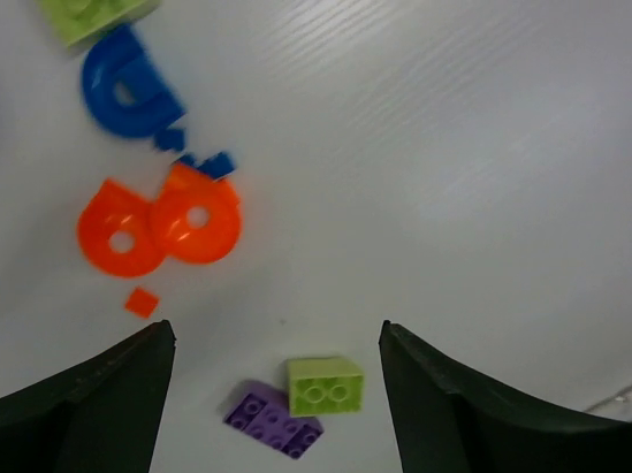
> Determine whether the gripper fingers lie to the left or right of the purple lego at (261, 417) in image coordinates.
right
> How must the lime green lego at (326, 386) translate in the camera frame (left/right, up/down, forward/back) to arrive where the purple lego at (261, 417) is? [metres]
left 0.042 metres, then down 0.021 metres, then forward 0.003 metres
